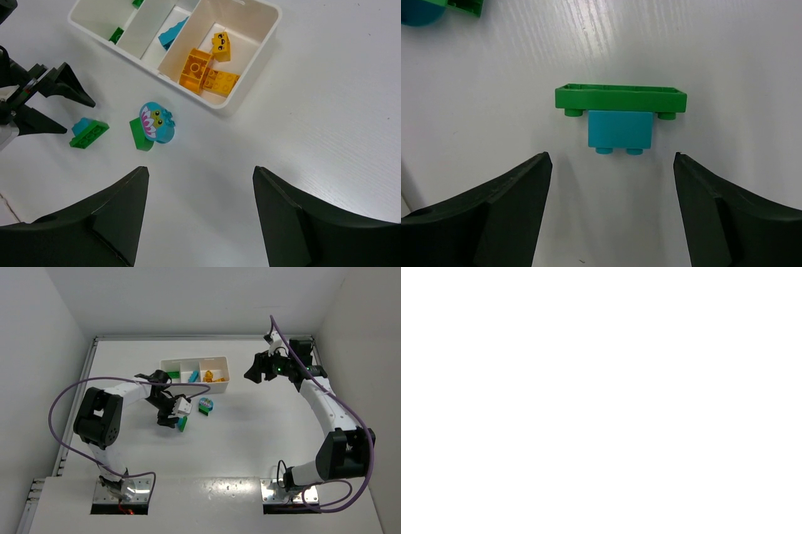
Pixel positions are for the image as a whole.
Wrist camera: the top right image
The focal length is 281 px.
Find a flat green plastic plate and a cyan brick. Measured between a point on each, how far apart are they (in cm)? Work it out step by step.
Flat green plastic plate: pixel (620, 96), depth ≈ 13.6 cm
Cyan brick: pixel (618, 130), depth ≈ 13.9 cm
Difference across the image ≈ 1.6 cm
Depth difference = 13.9 − 13.6 = 0.3 cm
Total distance = √(difference across the image² + depth difference²) = √(1.6² + 0.3²) = 1.6 cm
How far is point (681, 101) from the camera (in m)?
0.136
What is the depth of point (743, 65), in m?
0.162
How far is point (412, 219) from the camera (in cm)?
6.7
